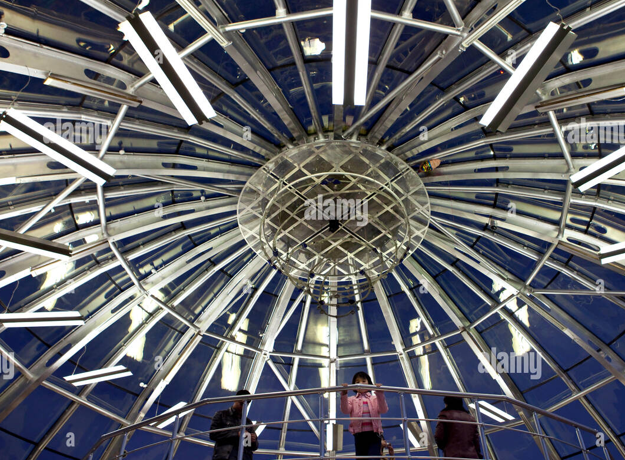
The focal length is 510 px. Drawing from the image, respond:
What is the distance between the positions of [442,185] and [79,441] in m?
20.5

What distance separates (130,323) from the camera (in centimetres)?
2363

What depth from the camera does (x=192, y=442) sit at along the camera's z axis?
25.9m

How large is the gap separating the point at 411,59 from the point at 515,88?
446cm

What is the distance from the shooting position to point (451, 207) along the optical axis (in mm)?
19319

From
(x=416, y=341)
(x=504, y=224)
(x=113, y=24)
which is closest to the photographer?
(x=113, y=24)

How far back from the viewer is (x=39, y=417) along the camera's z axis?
77.0 feet

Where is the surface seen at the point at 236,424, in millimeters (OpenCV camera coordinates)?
(-1923, 4925, 12943)

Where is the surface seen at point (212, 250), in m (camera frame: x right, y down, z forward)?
(-4.24, 0.88, 21.82)

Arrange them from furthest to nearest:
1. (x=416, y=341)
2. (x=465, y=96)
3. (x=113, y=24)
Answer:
1. (x=416, y=341)
2. (x=465, y=96)
3. (x=113, y=24)

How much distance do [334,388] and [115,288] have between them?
48.4 feet

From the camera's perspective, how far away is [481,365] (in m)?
24.2

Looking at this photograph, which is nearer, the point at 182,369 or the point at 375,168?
the point at 375,168

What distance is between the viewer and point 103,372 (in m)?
21.1

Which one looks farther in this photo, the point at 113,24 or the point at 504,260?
the point at 504,260

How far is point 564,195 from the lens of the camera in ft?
57.4

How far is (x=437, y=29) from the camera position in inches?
469

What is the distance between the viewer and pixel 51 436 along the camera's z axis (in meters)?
23.8

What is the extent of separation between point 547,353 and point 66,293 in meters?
21.1

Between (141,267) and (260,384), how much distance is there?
353 inches

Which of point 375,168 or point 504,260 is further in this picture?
point 504,260

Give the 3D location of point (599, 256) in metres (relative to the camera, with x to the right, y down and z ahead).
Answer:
(9.23, 0.85, 15.96)

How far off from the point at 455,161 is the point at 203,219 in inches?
419
